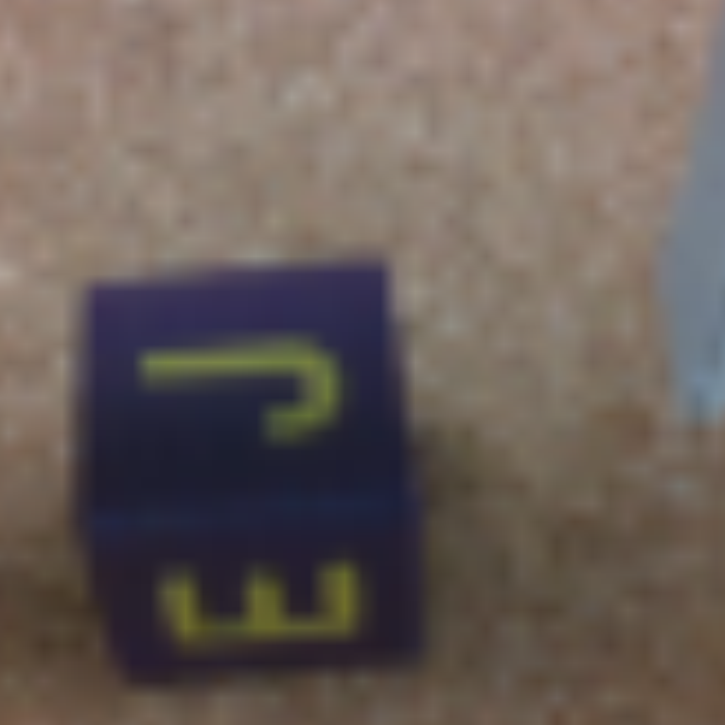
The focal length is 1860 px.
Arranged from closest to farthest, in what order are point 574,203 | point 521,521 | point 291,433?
1. point 291,433
2. point 521,521
3. point 574,203

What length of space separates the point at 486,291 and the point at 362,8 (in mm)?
59

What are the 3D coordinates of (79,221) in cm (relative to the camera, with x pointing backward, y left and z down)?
(-25.9, 4.0, -2.0)

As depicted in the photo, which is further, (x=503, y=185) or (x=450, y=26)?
(x=450, y=26)

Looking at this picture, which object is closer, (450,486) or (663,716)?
(663,716)

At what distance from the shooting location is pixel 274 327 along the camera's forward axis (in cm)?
20.3

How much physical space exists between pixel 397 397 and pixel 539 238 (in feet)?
0.208

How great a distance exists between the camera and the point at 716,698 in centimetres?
21.0

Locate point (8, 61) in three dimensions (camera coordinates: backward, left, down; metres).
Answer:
(-0.280, 0.053, -0.046)

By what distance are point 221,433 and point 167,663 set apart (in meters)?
0.031

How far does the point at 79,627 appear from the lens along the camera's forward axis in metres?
0.219

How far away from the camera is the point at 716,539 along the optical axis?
0.731 ft

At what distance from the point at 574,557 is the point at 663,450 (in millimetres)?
19

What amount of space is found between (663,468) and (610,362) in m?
0.017

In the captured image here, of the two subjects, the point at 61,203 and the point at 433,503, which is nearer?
the point at 433,503

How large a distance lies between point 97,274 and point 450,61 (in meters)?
0.063

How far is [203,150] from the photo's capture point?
0.874ft

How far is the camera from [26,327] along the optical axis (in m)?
0.248

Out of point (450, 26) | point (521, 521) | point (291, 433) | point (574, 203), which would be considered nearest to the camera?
point (291, 433)

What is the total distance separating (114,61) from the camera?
10.97 inches

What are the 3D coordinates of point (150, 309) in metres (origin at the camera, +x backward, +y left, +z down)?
(-0.204, 0.023, -0.006)

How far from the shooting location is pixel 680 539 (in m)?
0.223

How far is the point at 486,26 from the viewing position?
0.280m
